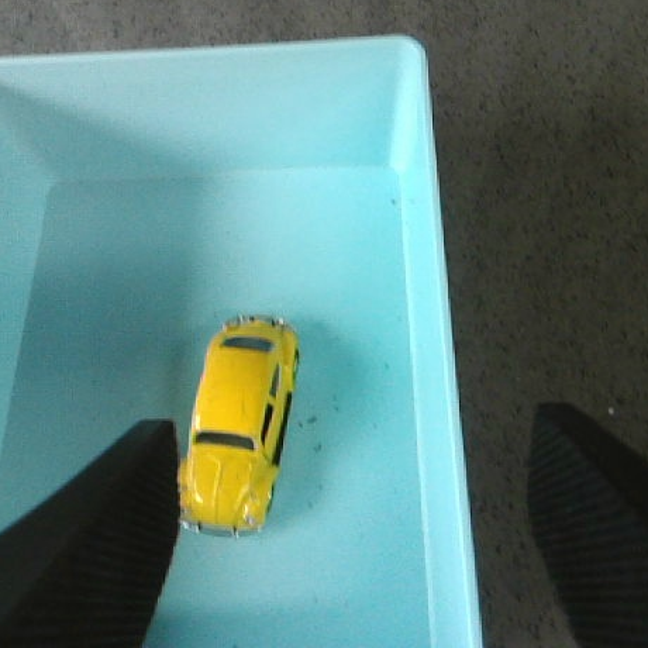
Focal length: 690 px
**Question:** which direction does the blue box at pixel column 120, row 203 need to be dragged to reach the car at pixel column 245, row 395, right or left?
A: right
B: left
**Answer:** A

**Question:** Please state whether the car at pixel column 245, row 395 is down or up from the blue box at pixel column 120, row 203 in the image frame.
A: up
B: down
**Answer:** B

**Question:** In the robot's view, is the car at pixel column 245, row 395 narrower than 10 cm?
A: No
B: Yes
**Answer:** B

